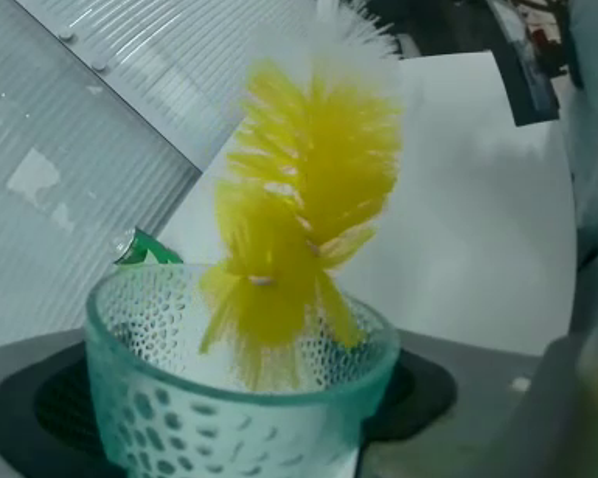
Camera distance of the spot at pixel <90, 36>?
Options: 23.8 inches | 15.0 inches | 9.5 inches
9.5 inches
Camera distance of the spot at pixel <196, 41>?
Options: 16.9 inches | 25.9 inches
16.9 inches
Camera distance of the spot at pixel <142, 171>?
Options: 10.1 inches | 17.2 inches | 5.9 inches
17.2 inches
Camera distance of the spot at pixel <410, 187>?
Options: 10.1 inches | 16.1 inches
10.1 inches
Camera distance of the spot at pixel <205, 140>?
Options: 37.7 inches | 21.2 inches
21.2 inches
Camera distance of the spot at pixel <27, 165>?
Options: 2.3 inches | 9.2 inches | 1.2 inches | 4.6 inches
9.2 inches
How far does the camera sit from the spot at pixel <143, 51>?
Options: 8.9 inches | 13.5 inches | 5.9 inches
13.5 inches
